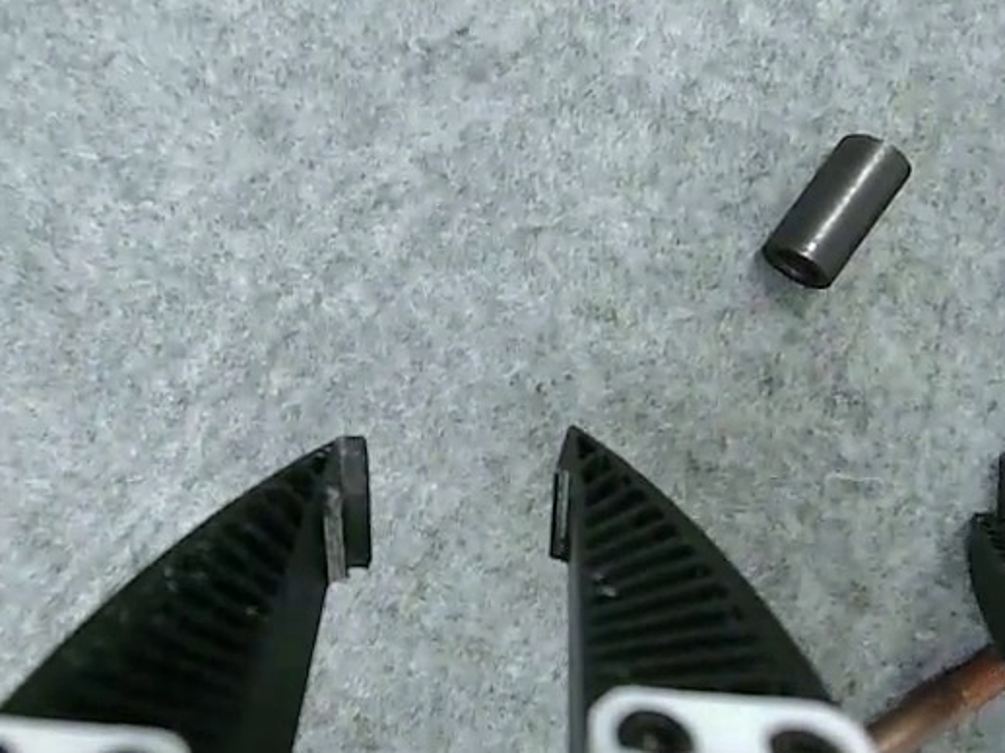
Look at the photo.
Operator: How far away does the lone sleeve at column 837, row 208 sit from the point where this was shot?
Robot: Maybe 18.6 centimeters.
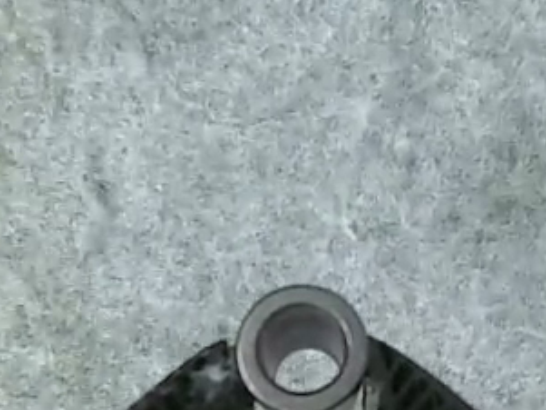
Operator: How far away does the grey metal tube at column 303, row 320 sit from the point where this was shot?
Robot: Maybe 12.4 centimeters.
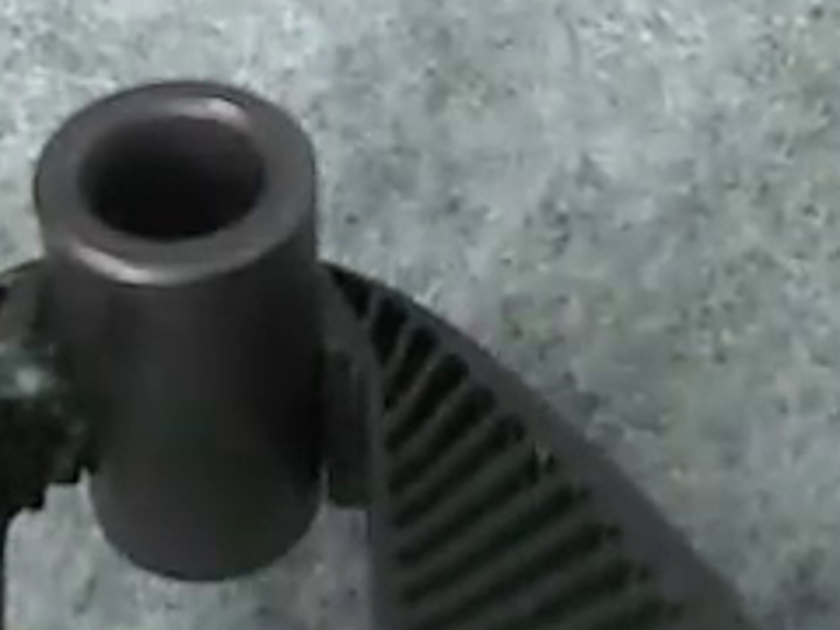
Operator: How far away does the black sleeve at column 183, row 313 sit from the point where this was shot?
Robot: Maybe 10.4 centimeters.
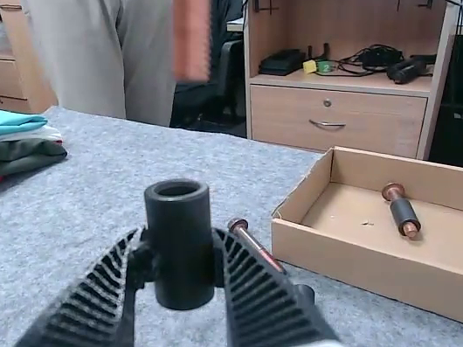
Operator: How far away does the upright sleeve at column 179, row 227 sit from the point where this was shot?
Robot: Maybe 11.5 centimeters.
